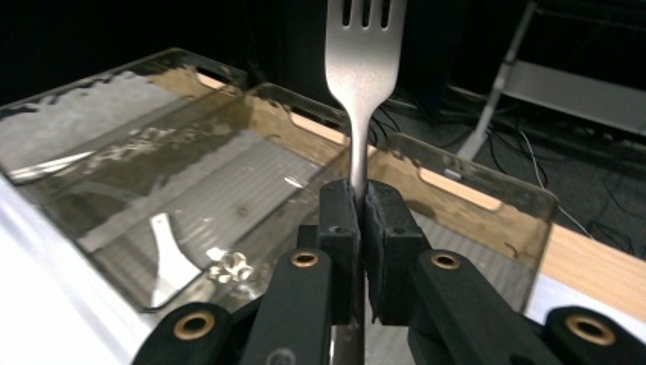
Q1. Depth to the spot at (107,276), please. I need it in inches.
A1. around 11 inches

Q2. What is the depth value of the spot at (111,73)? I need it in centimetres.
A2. around 43 centimetres

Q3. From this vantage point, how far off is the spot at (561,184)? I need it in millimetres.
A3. around 1386 millimetres

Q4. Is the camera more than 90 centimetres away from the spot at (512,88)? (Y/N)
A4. Y

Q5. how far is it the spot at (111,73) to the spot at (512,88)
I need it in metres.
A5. around 1.50 metres

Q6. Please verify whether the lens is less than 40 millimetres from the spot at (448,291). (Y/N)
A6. N

